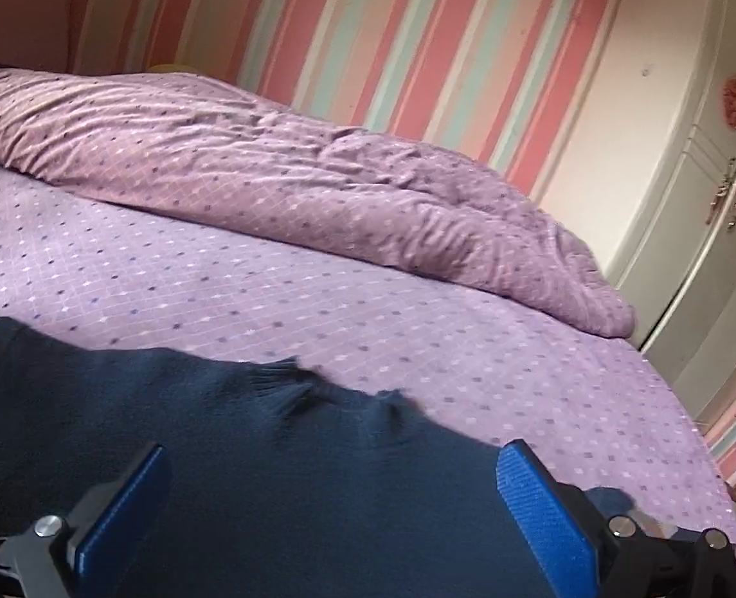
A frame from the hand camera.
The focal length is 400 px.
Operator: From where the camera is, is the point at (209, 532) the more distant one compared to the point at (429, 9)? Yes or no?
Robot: no
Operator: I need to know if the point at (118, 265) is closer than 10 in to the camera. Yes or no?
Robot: no
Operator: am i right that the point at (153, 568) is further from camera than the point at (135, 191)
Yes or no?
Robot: no
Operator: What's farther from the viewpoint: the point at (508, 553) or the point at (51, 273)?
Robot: the point at (51, 273)
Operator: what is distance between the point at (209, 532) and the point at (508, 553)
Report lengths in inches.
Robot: roughly 9.5 in
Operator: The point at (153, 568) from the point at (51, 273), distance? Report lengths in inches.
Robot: roughly 14.7 in
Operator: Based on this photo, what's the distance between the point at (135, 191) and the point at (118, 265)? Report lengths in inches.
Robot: roughly 7.5 in
